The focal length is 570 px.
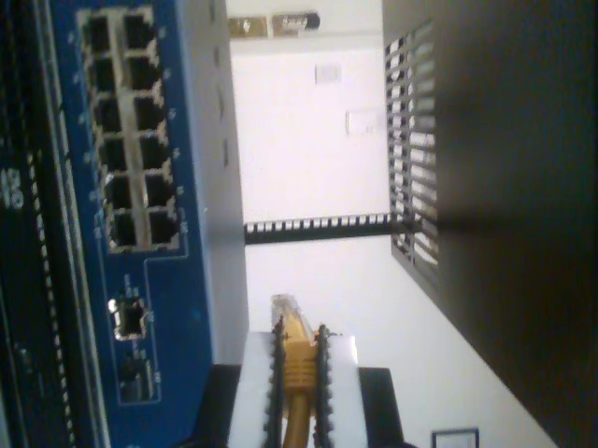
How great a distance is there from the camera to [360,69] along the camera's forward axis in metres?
3.246

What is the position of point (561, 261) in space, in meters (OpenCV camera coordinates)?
(0.115, 0.018, 0.258)

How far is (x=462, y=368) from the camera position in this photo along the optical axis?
2878mm

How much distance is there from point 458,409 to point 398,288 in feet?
2.345

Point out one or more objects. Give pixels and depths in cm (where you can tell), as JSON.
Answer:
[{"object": "single separate socket", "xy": [126, 318], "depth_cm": 21.6}, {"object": "cable", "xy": [297, 358]}, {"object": "blue network switch", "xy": [141, 187], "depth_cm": 20.8}]

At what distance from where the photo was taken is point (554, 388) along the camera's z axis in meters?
0.274

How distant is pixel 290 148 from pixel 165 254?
2.895 meters

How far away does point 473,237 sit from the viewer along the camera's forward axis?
1.194 ft

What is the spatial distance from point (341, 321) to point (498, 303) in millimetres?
2533

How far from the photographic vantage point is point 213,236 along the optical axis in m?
0.240

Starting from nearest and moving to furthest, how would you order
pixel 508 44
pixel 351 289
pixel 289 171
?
pixel 508 44 → pixel 351 289 → pixel 289 171

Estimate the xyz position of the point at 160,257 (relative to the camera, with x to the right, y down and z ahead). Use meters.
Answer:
(-0.054, 0.013, 0.213)

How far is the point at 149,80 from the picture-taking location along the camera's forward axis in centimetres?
20.2

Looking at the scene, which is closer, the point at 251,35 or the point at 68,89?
the point at 68,89

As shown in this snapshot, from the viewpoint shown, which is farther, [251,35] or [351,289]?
[251,35]

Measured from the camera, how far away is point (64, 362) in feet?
0.680

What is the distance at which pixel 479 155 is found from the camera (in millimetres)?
344

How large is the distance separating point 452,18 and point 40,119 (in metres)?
0.282
